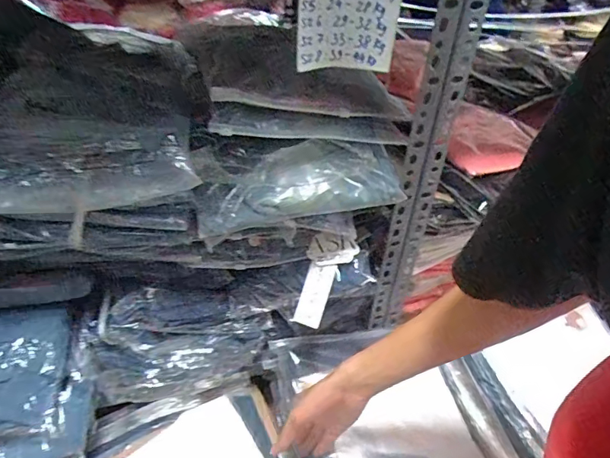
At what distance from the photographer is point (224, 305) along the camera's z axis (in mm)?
662

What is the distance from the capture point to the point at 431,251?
73.8 centimetres

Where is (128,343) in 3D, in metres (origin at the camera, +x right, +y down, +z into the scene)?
(-0.241, 0.156, 0.640)

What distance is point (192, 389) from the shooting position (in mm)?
682

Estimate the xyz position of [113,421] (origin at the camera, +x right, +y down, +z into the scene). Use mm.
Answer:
(-293, 294, 718)

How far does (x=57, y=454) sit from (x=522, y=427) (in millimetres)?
613

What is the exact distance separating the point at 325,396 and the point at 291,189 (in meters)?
0.242

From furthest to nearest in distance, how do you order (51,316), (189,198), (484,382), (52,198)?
(484,382)
(51,316)
(189,198)
(52,198)

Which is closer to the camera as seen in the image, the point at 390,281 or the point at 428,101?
the point at 428,101

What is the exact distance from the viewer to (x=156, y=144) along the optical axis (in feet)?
1.552

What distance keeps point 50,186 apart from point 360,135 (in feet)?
1.114

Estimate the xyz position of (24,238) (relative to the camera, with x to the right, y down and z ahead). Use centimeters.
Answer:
(-32.7, 1.1, 54.7)

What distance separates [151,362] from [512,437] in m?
0.515

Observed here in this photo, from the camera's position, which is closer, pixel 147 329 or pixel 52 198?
pixel 52 198

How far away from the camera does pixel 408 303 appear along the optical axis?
0.811m

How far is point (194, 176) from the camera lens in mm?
465

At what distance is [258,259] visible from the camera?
648 mm

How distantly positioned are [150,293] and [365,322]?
34.1 centimetres

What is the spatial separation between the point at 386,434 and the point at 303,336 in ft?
0.611

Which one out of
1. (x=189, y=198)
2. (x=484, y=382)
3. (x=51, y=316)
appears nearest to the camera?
(x=189, y=198)

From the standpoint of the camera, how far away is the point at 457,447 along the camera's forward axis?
2.254 ft

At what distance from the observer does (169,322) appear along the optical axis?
64.3 cm

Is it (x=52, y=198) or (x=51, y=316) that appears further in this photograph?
(x=51, y=316)
